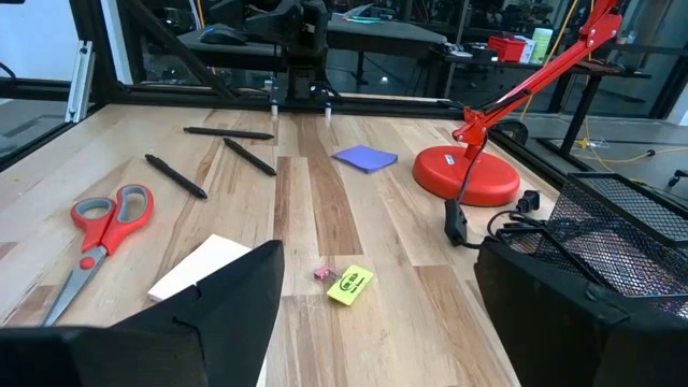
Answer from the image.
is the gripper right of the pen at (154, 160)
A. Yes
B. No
A

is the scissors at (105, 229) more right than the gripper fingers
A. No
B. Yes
A

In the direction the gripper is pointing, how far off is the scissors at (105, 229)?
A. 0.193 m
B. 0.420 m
A

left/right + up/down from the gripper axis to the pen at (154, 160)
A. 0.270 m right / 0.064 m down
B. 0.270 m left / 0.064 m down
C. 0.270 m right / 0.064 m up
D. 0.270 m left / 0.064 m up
B

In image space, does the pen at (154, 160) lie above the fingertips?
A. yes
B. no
A

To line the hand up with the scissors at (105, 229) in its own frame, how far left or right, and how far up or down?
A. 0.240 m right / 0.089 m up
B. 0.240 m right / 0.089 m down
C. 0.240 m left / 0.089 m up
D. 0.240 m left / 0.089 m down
D

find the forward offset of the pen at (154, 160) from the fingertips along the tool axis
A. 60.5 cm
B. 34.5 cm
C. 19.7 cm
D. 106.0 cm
B

